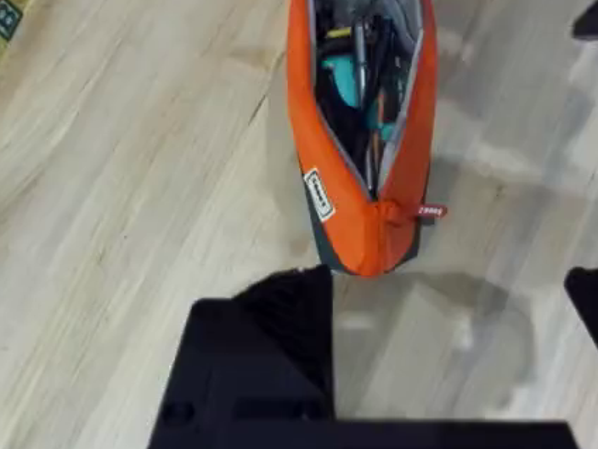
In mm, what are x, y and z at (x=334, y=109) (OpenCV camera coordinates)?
(29, -91, 409)

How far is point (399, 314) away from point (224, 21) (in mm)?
293

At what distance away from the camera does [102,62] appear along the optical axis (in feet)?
1.523

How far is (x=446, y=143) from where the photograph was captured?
1.377ft

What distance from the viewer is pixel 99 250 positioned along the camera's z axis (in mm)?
429

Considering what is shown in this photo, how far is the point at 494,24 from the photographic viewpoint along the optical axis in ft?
1.434

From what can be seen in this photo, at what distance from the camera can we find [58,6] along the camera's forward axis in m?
0.480

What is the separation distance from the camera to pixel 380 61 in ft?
1.301

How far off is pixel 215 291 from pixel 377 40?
0.235 metres

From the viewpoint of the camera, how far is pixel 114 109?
1.489ft

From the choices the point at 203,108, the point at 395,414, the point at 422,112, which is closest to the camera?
the point at 422,112

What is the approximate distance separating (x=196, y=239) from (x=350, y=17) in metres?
0.220

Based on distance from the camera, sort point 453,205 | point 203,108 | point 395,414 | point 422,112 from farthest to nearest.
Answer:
point 203,108, point 453,205, point 395,414, point 422,112

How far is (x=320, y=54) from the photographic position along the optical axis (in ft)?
1.389

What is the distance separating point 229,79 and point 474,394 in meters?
0.325

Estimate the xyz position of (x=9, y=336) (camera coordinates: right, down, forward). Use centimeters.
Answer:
(-22.9, 8.9, 42.2)

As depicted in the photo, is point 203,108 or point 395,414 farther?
point 203,108

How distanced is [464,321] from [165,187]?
265 millimetres

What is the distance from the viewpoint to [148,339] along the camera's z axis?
1.345ft

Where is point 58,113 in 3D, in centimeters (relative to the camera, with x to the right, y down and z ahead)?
(-20.5, -9.4, 45.8)

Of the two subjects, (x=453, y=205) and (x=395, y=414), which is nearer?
(x=395, y=414)

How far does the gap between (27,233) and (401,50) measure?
33.5 centimetres

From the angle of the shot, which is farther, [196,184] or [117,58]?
[117,58]
